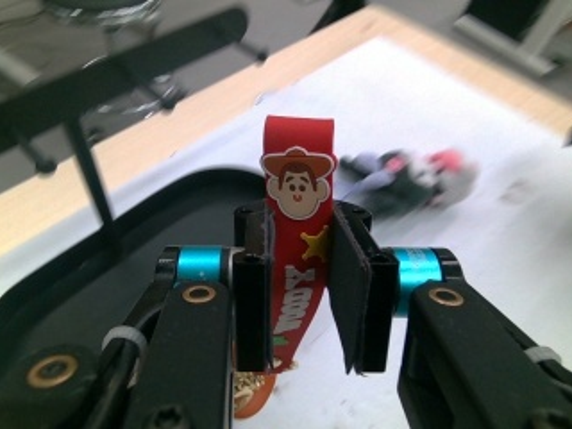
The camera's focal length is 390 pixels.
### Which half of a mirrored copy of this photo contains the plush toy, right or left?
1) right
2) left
2

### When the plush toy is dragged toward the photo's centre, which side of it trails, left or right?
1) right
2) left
1

